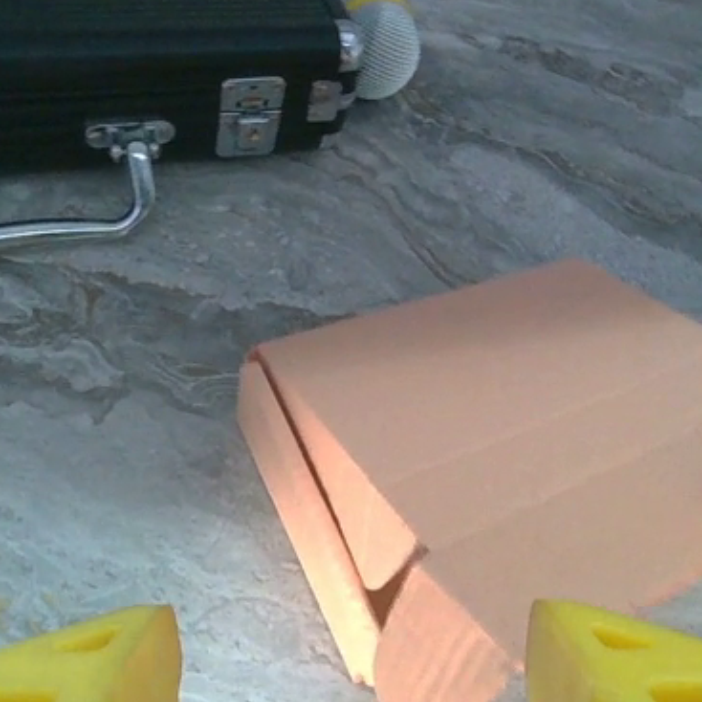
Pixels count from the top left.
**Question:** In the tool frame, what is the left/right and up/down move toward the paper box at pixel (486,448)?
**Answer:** 0.037 meters right / 0.037 meters down

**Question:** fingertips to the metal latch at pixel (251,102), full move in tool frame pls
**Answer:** 0.042 meters left / 0.035 meters up / 0.262 meters forward

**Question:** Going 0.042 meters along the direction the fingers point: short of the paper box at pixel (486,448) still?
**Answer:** Yes

